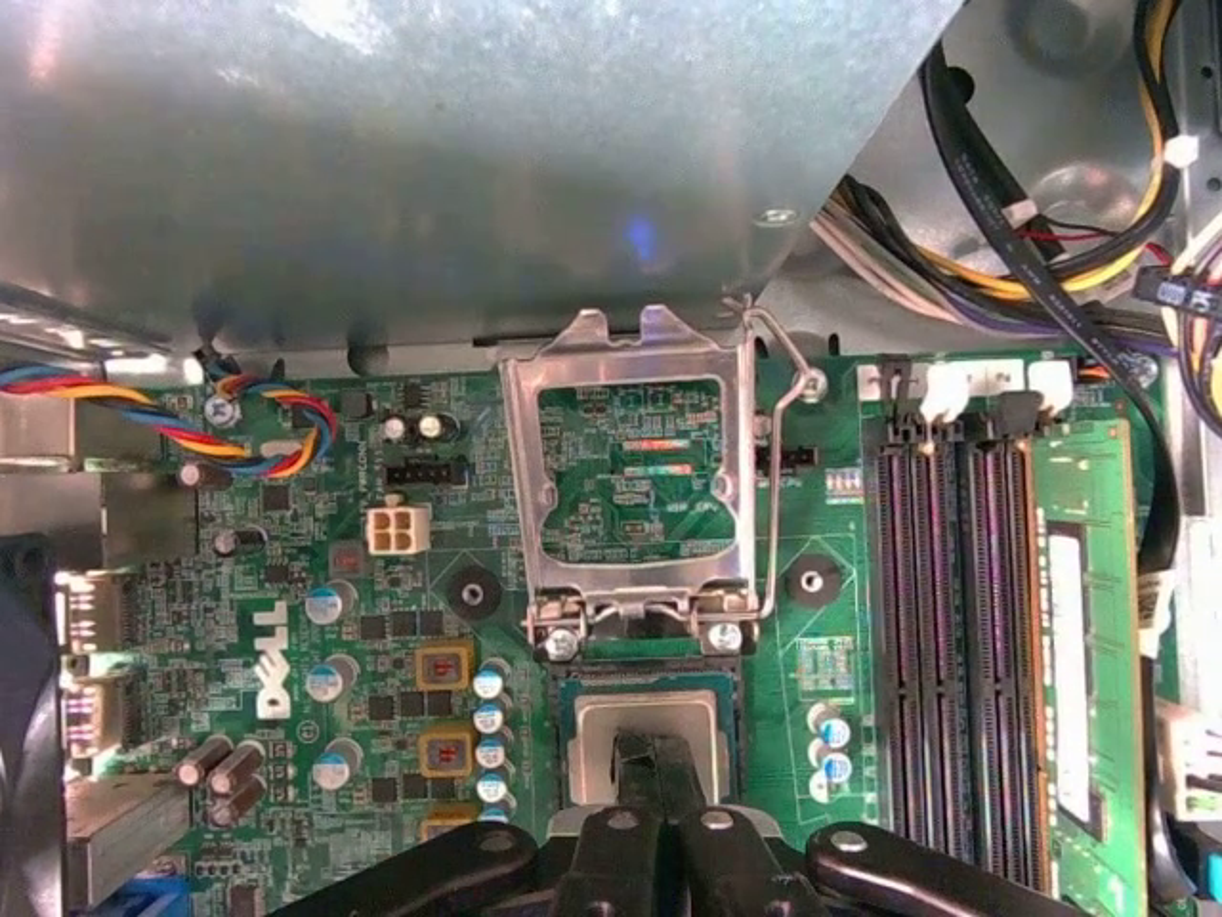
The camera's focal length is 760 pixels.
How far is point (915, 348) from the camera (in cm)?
17.9
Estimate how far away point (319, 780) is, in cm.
16.6
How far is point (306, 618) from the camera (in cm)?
17.1
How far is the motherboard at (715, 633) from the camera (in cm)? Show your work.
Physical size ≈ 20.9 cm
Edges: (90, 635), (1134, 633)
Apparent size = √((1134 - 90)² + (635 - 633)²) = 1044 px
Depth = focal length × physical size / apparent size = 760 × 20.9 / 1044 = 15.2 cm
